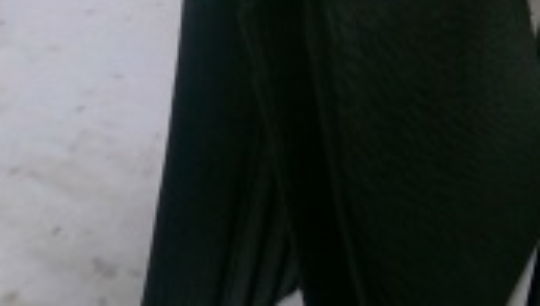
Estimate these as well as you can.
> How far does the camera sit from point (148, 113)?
28.3 centimetres
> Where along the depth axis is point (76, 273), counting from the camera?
20.5 centimetres
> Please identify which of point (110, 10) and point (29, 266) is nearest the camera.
point (29, 266)
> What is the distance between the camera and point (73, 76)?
28.7 centimetres
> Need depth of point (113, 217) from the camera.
23.0 centimetres
